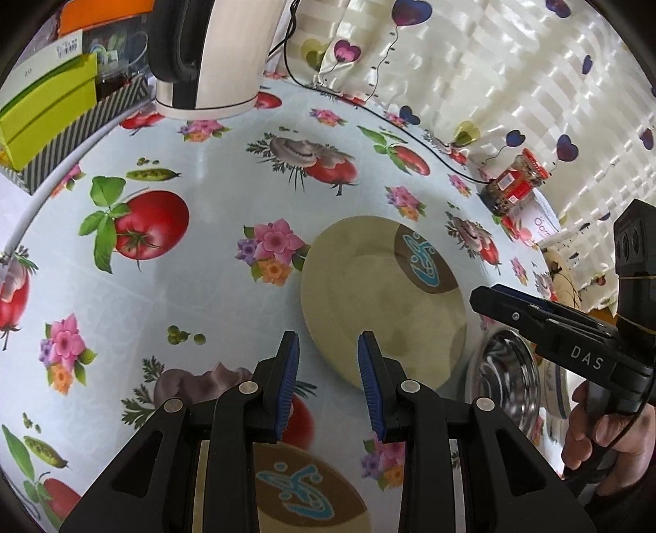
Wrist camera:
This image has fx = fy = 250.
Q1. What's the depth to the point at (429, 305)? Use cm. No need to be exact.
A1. 20 cm

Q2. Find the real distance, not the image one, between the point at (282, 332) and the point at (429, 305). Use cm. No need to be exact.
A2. 12 cm

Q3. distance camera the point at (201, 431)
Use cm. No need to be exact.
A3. 6 cm

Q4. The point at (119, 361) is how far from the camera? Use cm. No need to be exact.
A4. 11 cm

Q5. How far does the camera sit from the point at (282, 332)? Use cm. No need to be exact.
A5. 16 cm

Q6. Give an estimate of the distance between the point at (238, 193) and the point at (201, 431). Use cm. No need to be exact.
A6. 18 cm

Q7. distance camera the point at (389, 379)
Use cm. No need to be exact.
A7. 8 cm

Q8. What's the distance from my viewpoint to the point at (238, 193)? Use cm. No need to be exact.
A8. 20 cm

